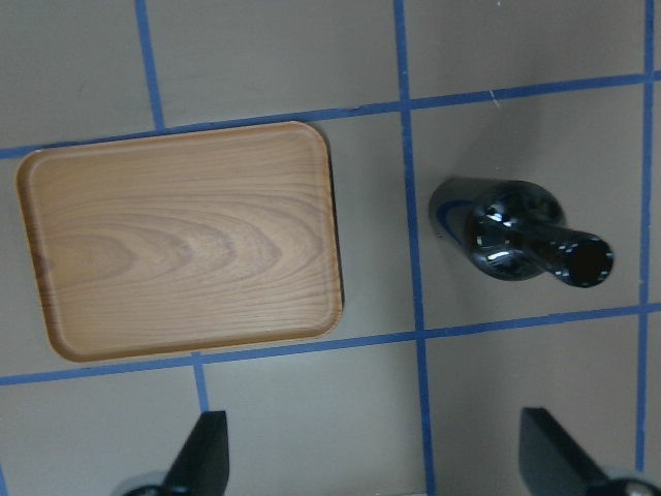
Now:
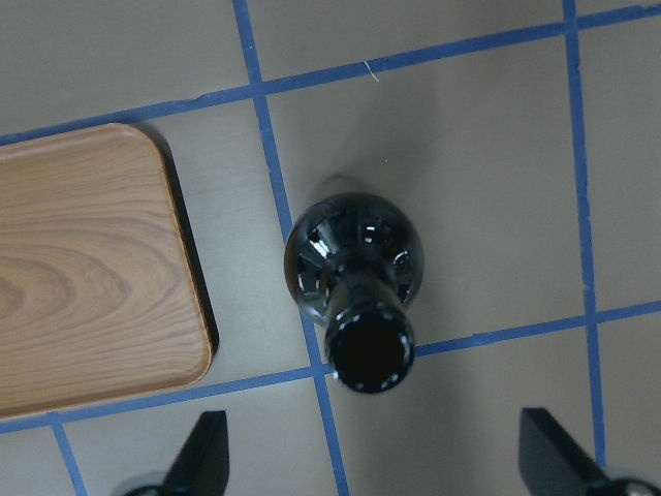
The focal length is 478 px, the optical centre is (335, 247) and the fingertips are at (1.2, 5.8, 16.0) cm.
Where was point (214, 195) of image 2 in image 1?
[358, 185]
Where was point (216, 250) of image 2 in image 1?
[352, 229]
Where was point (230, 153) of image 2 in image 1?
[377, 152]
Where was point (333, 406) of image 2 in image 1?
[428, 367]
